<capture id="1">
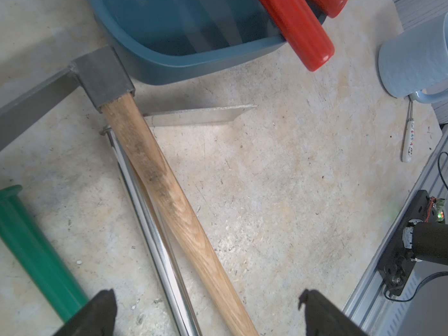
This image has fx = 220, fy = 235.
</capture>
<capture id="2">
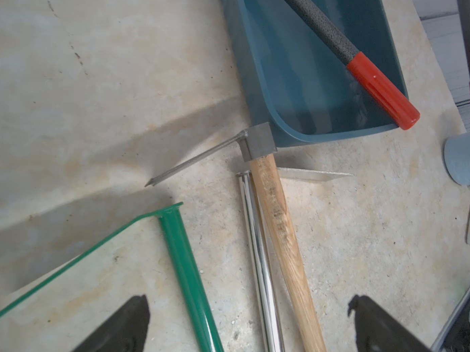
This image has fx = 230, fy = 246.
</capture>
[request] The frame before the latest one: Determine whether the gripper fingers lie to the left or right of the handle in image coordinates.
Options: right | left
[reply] right
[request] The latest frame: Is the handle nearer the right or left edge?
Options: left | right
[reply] right
